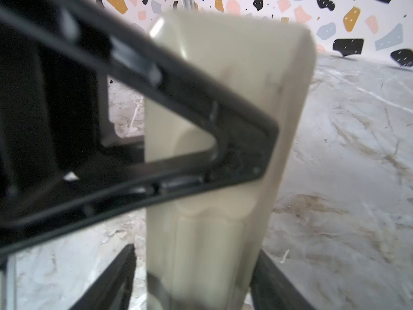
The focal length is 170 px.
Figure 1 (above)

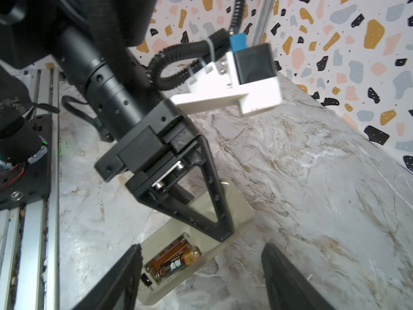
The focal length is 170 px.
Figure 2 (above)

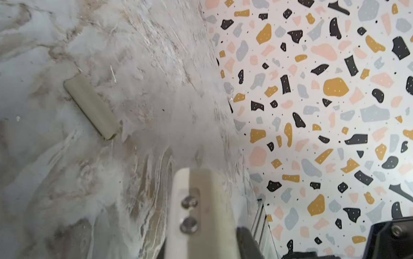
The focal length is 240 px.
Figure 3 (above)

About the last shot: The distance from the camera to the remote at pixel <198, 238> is 2.7 in.
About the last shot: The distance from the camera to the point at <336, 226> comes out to 28.2 in.
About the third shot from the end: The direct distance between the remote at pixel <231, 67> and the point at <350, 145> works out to 12.4 in.
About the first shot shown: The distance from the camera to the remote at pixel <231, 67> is 1.7 in.
